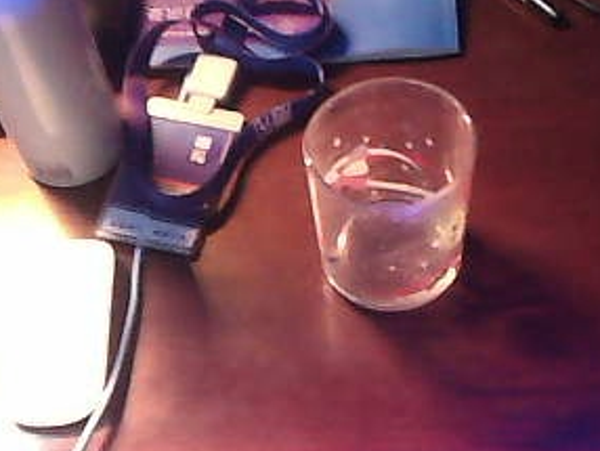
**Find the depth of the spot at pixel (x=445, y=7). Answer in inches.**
~24.2 in

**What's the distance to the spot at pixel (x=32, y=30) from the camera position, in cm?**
~48.0 cm

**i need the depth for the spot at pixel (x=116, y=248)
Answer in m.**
~0.532 m

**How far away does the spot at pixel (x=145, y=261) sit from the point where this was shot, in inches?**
~20.8 in

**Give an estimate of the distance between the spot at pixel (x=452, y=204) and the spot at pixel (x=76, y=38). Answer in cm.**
~21.5 cm

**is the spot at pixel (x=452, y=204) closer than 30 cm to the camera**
no

